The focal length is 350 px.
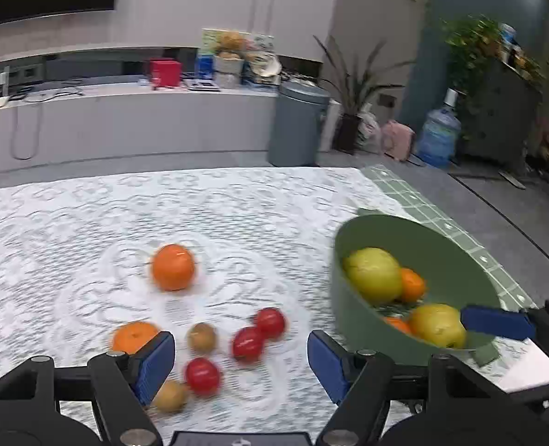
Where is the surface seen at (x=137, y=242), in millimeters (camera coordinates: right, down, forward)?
(-163, 22, 391)

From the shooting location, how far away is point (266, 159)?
68.38 inches

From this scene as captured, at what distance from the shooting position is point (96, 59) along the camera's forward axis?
1425 mm

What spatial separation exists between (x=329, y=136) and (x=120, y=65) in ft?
3.946

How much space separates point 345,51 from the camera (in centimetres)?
191.3

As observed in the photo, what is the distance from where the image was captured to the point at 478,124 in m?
2.366

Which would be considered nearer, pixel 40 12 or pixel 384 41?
pixel 40 12

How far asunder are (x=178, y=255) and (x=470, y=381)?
11.50 inches

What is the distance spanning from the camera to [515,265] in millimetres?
1416

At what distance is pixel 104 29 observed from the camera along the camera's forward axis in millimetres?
1325

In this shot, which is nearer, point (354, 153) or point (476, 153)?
point (354, 153)

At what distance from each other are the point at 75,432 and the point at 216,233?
389 mm

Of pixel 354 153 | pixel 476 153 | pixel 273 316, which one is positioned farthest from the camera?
pixel 476 153

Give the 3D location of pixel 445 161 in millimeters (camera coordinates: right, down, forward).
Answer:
(1263, -470, 2314)

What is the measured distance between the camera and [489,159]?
2725 millimetres

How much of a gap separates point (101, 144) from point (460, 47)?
2.519 m

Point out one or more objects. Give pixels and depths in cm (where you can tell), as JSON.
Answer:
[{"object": "green bowl", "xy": [359, 312], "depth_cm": 26.6}, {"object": "grey bin", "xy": [297, 125], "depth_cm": 155.6}, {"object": "white lace cloth", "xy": [31, 248]}]

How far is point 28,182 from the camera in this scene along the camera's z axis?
1191 mm
